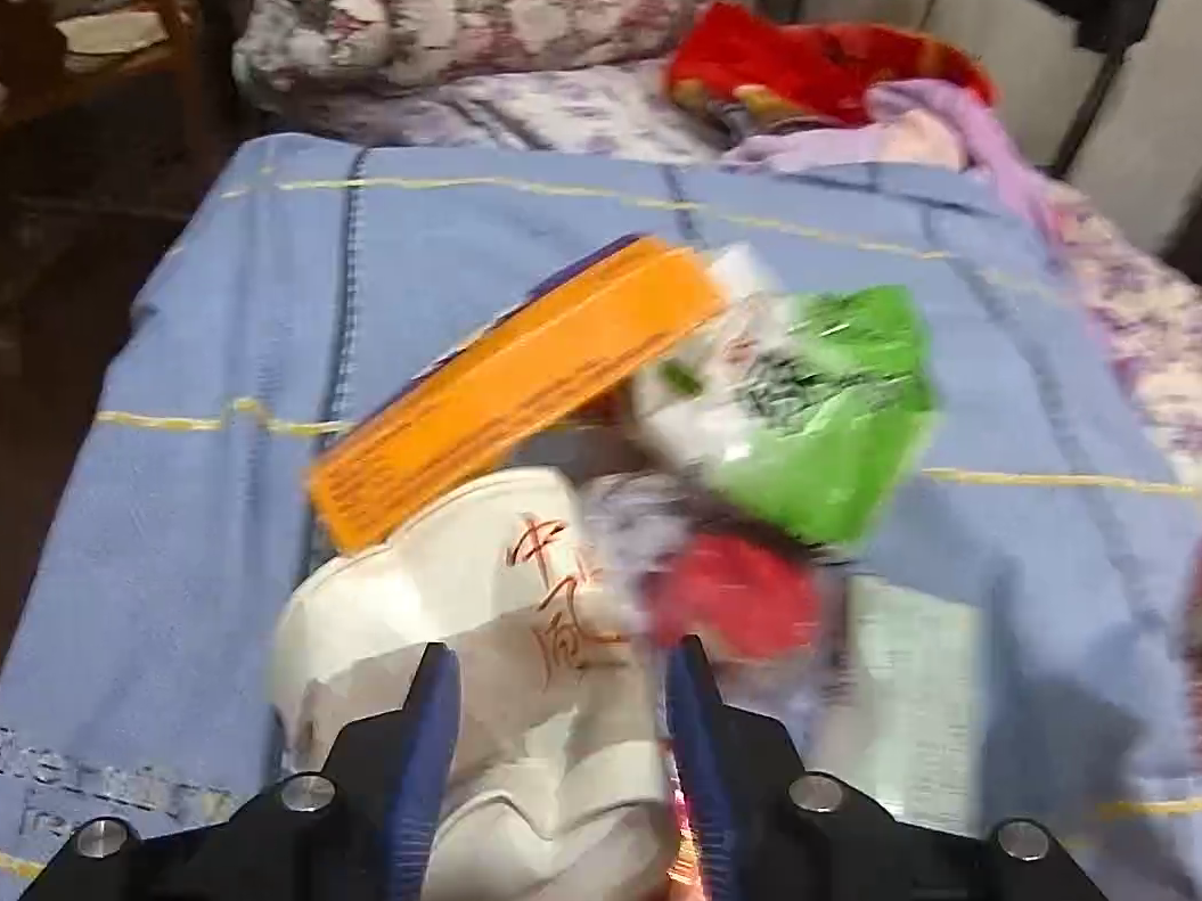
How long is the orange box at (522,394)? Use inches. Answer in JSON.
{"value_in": 4.3}
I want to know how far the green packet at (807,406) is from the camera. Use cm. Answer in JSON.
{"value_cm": 17.1}
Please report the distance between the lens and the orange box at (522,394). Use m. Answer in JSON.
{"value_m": 0.154}
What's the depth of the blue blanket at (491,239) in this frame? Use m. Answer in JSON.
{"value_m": 0.291}
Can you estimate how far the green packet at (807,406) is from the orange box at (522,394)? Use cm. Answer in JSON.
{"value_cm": 7.3}
